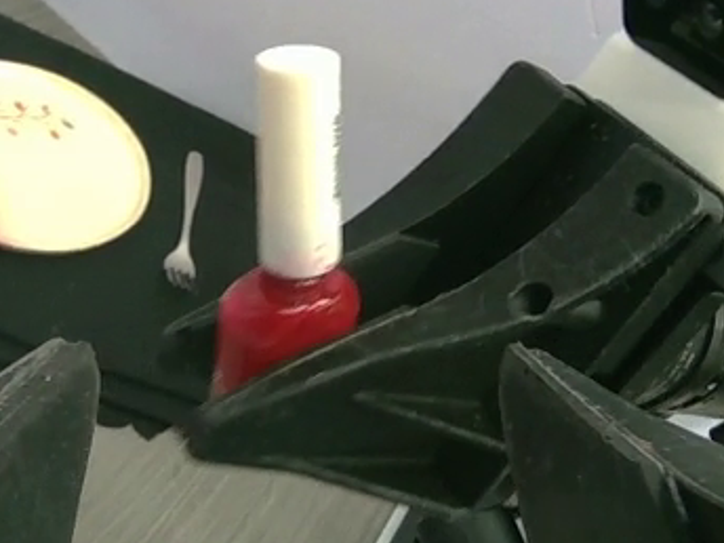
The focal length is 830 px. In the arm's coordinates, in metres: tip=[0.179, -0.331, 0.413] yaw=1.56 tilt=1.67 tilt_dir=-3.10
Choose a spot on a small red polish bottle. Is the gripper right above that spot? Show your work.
Small red polish bottle: pixel (289, 306)
Spot straight below the gripper: (215, 465)
Gap right in the image ≈ 0.003 m
Gap up in the image ≈ 0.024 m
Image right, in the arm's axes = (cos(yaw), sin(yaw)) = (cos(1.56), sin(1.56)) = (0.011, 1.000)
Image up, in the arm's axes = (-sin(yaw), cos(yaw)) = (-1.000, 0.011)
Move = gap right × image right + gap up × image up = 0.003 × (0.011, 1.000) + 0.024 × (-1.000, 0.011) = (-0.024, 0.003) m
Goal = tip + move = (0.179, -0.331) + (-0.024, 0.003) = (0.155, -0.328) m
Length of the move = √((-0.024)² + 0.003²) = 0.024 m
Lined up (within 0.02 m)? 0.024 ≥ 0.02, so no
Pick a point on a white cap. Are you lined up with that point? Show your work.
White cap: pixel (295, 74)
Spot straight below the gripper: (215, 465)
Gap right in the image ≈ -0.019 m (as if seen from straight overhead; perspective puts the point's pixel right of the landing spot)
Gap up in the image ≈ 0.033 m
Image right, in the arm's axes = (cos(yaw), sin(yaw)) = (cos(1.56), sin(1.56)) = (0.011, 1.000)
Image up, in the arm's axes = (-sin(yaw), cos(yaw)) = (-1.000, 0.011)
Move = gap right × image right + gap up × image up = -0.019 × (0.011, 1.000) + 0.033 × (-1.000, 0.011) = (-0.033, -0.019) m
Goal = tip + move = (0.179, -0.331) + (-0.033, -0.019) = (0.146, -0.350) m
Length of the move = √((-0.033)² + (-0.019)²) = 0.038 m
Lined up (within 0.02 m)? 0.038 ≥ 0.02, so no
